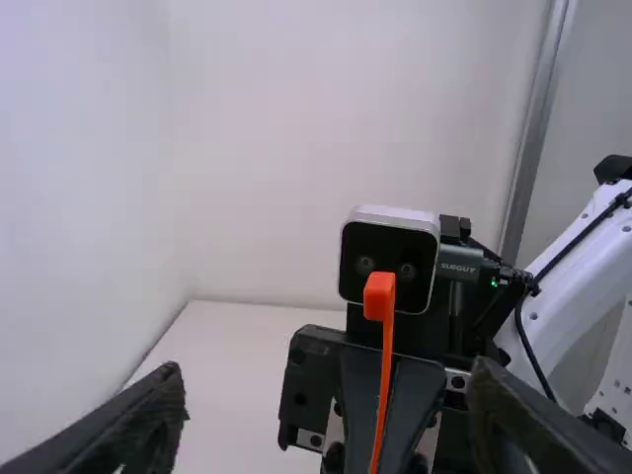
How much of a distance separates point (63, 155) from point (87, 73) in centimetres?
14.1

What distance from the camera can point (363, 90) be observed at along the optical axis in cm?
83.7

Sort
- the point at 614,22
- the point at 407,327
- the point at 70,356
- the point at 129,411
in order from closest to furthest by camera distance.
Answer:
the point at 129,411 → the point at 407,327 → the point at 70,356 → the point at 614,22

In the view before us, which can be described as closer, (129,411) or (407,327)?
(129,411)

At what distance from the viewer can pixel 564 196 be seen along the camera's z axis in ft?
2.828

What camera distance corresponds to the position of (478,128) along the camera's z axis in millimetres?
854

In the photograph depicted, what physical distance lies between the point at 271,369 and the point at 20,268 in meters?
0.464

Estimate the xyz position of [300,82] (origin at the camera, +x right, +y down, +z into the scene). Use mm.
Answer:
(-52, -345, 838)

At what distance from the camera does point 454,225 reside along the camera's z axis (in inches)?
7.08

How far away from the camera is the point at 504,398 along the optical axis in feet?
0.254

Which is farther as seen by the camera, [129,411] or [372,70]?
[372,70]

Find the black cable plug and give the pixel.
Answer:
(465,252)

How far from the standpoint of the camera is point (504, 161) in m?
0.875

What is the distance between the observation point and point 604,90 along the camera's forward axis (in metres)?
0.781

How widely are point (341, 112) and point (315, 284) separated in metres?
0.432

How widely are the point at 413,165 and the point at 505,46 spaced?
11.91 inches

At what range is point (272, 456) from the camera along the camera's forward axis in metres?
0.580

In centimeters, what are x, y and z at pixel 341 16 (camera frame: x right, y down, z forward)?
(3.4, -46.5, 79.2)
